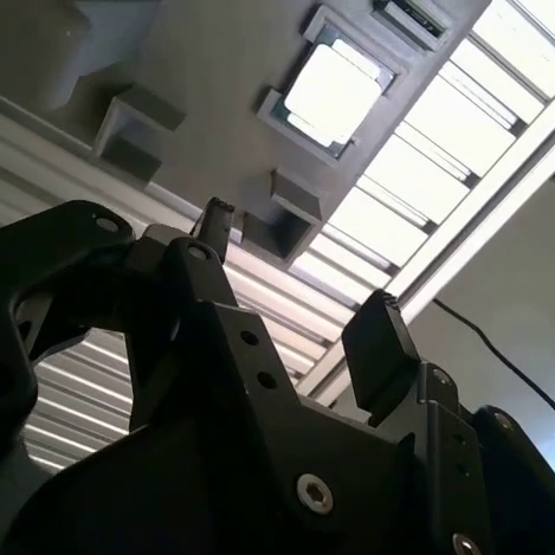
Input: How wide is the cpu at column 331, row 91, so I know how far to open the claw? (in mm)
Output: 43
Input: Depth of the cpu at column 331, row 91 from the viewer? (in mm)
Output: 250
